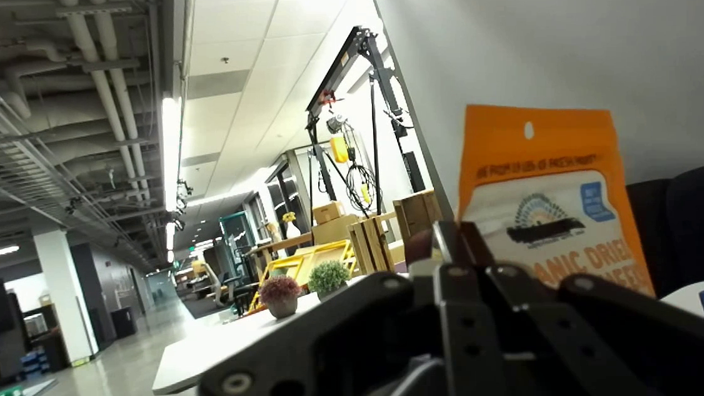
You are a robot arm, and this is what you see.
If I'm looking through this camera, how far away is the spot at pixel [542, 185]? I need it in centimeters. 18 cm
If I'm looking through this camera, how far away is the spot at pixel [128, 109]? I need it in centimeters. 503 cm
If I'm looking through this camera, how far away is the spot at pixel [274, 126]? I need it in centimeters. 615 cm
If I'm looking through this camera, how far away is the spot at pixel [281, 219]? I need it in centimeters. 651 cm
If I'm looking through this camera, how far away is the spot at pixel [361, 97]? I need it in centimeters. 456 cm
If I'm looking through this camera, how far away is the spot at pixel [442, 224]? I need it in centimeters. 16 cm
